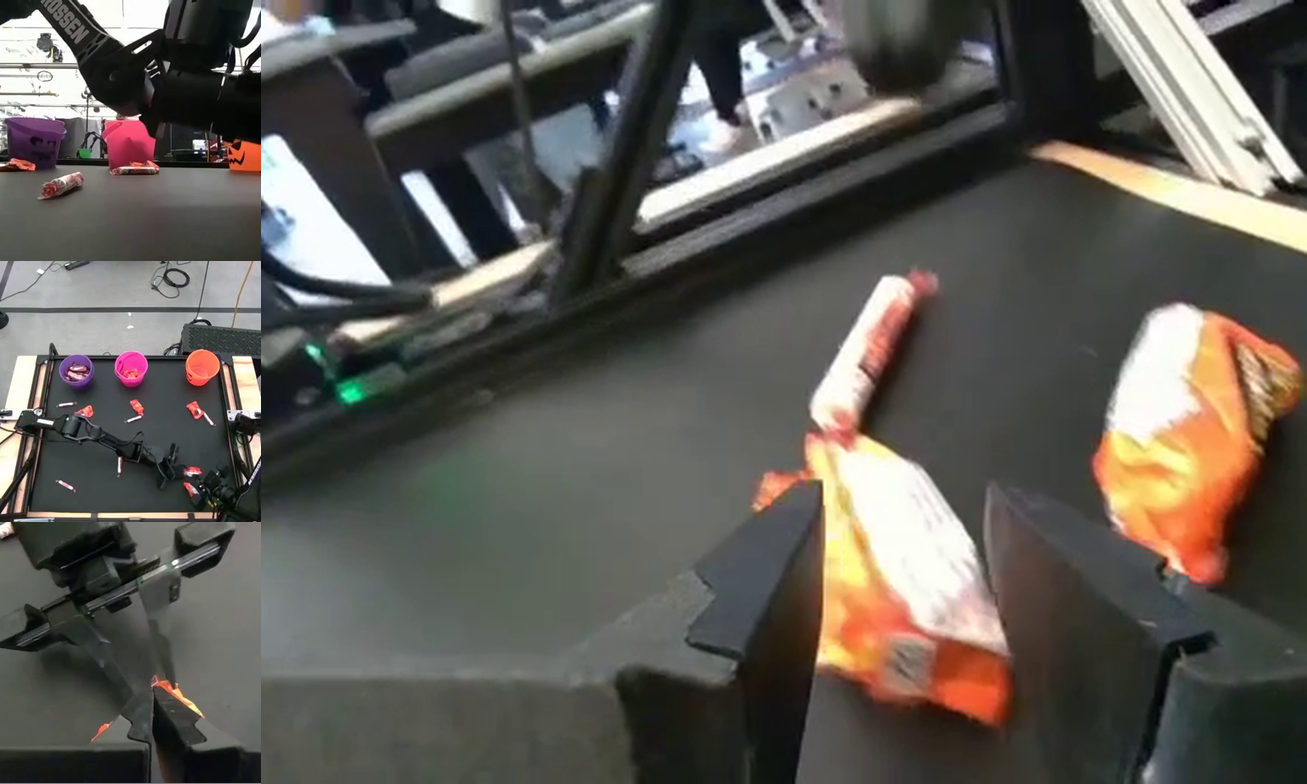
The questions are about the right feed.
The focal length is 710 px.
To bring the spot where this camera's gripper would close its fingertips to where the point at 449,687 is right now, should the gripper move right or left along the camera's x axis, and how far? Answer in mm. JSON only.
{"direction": "left", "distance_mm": 36}

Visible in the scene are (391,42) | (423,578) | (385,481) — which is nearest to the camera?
(423,578)

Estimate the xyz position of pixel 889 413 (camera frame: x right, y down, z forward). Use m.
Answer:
(0.030, 0.006, 0.197)

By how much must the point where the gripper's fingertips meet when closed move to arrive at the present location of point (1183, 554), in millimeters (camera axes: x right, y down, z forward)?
(48, 7, 6)

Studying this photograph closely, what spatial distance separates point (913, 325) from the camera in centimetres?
22.9

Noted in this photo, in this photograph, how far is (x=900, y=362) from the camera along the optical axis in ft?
0.706

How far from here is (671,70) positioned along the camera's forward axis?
0.261 metres

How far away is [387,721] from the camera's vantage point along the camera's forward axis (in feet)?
0.117

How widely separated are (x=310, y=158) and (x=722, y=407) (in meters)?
0.699

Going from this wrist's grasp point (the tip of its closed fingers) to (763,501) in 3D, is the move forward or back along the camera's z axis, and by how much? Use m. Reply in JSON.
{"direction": "forward", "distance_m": 0.072}

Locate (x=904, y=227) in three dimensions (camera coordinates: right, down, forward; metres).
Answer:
(0.052, -0.070, 0.296)

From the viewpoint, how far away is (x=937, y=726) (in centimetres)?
11.8

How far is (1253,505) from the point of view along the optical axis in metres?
0.130

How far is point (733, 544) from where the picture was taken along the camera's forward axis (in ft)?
0.264

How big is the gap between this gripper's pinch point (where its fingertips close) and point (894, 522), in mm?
26

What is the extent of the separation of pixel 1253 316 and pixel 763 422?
138mm

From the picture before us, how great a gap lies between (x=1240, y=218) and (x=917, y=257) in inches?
4.32

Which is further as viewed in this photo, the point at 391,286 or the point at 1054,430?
the point at 391,286

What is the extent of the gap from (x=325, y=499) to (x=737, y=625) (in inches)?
10.44

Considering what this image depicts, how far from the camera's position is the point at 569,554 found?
0.640ft

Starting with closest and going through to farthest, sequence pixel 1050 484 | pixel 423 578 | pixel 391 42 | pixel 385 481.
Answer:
1. pixel 1050 484
2. pixel 423 578
3. pixel 385 481
4. pixel 391 42

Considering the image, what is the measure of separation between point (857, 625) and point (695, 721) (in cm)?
7.7

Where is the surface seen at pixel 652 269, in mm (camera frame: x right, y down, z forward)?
(-55, -52, 307)

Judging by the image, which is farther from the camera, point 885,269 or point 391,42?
point 391,42

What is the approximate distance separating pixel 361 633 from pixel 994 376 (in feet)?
0.609

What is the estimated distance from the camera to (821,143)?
1.123 feet

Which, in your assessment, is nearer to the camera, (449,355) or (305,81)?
(449,355)
